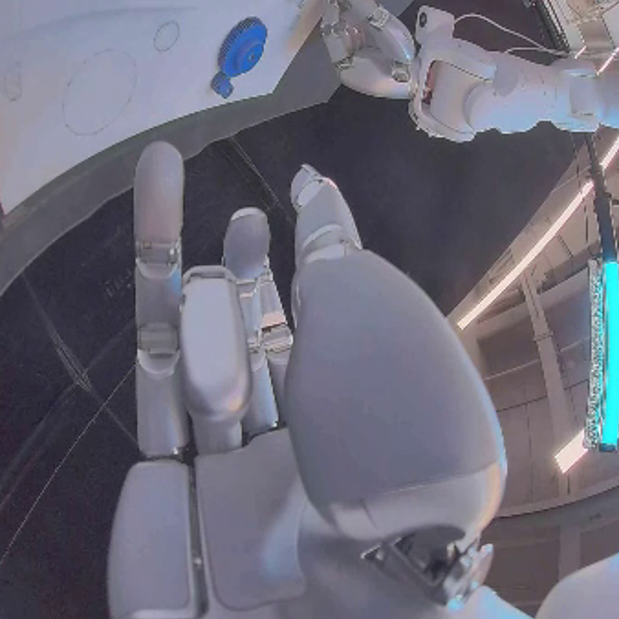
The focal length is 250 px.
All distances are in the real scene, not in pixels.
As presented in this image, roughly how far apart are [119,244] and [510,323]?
3.323 metres

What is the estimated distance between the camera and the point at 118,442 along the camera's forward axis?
1.863ft

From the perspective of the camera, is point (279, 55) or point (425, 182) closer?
point (279, 55)

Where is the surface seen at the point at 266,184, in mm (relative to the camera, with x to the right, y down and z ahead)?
(-158, -358, 837)

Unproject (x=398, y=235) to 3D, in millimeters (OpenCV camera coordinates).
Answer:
(376, -248, 984)

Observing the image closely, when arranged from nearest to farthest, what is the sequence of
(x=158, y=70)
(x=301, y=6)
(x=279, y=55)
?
(x=158, y=70) → (x=301, y=6) → (x=279, y=55)

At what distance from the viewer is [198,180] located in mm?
699

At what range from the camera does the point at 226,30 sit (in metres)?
0.172

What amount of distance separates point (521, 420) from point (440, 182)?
7.114 ft

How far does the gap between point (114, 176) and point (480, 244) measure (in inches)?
47.63

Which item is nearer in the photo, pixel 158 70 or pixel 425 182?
pixel 158 70

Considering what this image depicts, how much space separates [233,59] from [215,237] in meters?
0.627

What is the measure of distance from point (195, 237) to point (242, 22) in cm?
63.7

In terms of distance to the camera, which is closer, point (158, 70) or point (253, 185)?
point (158, 70)

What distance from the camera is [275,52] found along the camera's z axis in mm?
267

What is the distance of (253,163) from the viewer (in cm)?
79.0

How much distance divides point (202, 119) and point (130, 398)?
2.185ft

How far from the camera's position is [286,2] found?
0.625 ft

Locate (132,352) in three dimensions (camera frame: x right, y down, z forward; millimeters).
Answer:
(-530, 114, 641)

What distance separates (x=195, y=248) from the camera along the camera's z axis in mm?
740

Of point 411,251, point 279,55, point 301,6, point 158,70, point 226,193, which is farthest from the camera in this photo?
point 411,251

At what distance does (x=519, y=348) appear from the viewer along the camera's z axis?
2.075m

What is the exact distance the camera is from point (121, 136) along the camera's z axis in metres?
0.173
